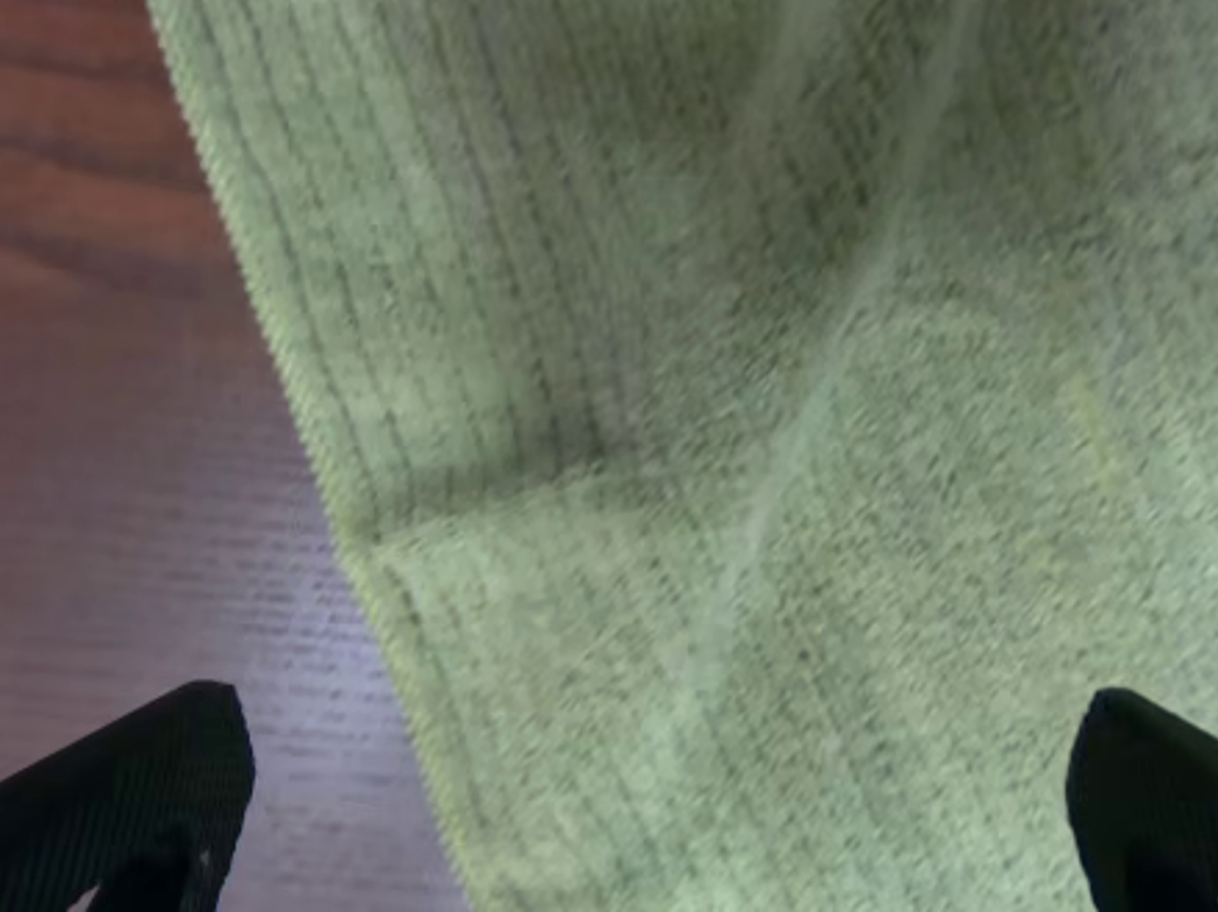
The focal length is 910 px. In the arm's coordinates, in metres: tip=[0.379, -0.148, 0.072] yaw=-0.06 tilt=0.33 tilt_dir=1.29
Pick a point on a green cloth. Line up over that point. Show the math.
Green cloth: at (886, 275)
Spot straight below the gripper: (615, 532)
Gap right in the picture ≈ 0.051 m
Gap up in the picture ≈ 0.050 m
Picture right, in the arm's axes = (cos(yaw), sin(yaw)) = (cos(-0.06), sin(-0.06)) = (0.998, -0.060)
Picture up, in the arm's axes = (-sin(yaw), cos(yaw)) = (0.060, 0.998)
Move = gap right · picture right + gap up · picture up = 0.051 · (0.998, -0.060) + 0.050 · (0.060, 0.998) = (0.054, 0.047) m
Target = tip + move = (0.379, -0.148) + (0.054, 0.047) = (0.433, -0.101) m
Length of the move = √(0.054² + 0.047²) = 0.072 m
Already lined up (within 0.02 m)? 0.072 ≥ 0.02, so no
